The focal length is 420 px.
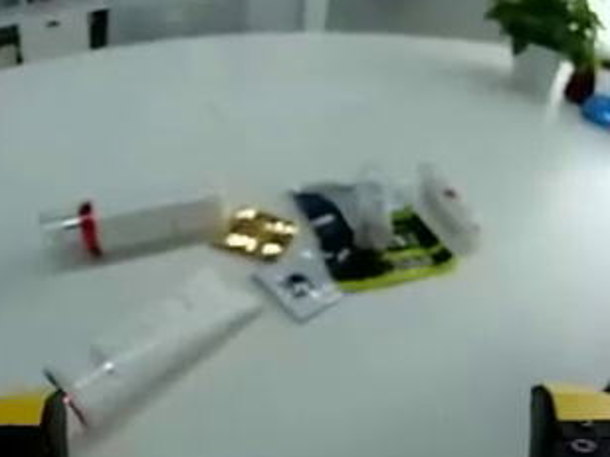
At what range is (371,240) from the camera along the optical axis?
0.35 meters

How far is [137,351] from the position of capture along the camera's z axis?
0.767 feet

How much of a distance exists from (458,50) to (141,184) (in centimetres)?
124.2

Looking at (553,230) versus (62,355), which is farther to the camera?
(553,230)

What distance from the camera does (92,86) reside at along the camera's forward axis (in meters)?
0.69

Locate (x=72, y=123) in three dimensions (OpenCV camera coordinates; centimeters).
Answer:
(-34.3, -15.4, 54.1)

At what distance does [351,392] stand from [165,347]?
12.1cm

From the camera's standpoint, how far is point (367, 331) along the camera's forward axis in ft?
0.97

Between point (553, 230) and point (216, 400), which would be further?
point (553, 230)

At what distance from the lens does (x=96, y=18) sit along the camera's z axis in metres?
1.79

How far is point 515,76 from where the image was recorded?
0.97 meters

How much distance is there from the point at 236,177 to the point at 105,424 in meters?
0.30

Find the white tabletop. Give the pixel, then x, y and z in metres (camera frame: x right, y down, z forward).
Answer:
(405,380), at (0.067, 0.101, 0.262)

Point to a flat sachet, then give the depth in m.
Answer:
[300, 289], 0.320 m

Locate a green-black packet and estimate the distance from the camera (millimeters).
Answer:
(389,262), 353 millimeters

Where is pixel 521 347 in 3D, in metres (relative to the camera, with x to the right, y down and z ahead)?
(0.169, 0.093, 0.288)

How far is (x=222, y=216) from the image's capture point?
14.54 inches

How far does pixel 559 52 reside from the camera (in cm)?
86.0

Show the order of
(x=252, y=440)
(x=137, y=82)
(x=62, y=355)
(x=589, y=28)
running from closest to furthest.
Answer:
1. (x=252, y=440)
2. (x=62, y=355)
3. (x=137, y=82)
4. (x=589, y=28)

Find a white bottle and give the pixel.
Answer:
[446,208]

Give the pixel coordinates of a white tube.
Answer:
[147, 347]

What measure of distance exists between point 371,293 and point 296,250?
7.6 cm
